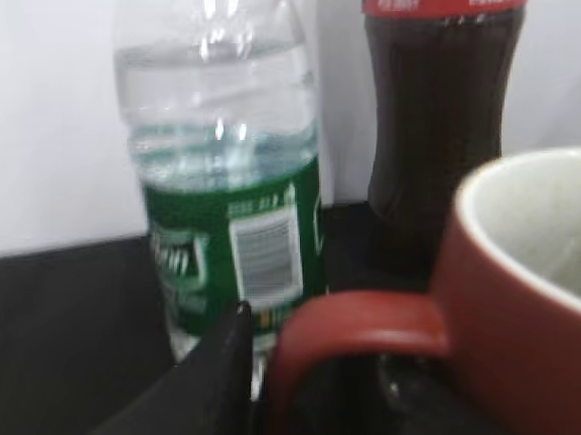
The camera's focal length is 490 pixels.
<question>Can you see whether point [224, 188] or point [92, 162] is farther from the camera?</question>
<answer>point [92, 162]</answer>
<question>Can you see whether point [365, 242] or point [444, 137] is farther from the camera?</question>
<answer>point [365, 242]</answer>
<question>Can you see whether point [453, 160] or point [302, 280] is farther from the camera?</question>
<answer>point [453, 160]</answer>
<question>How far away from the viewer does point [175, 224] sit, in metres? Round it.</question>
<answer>0.14</answer>
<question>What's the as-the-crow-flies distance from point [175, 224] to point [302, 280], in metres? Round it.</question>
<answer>0.04</answer>
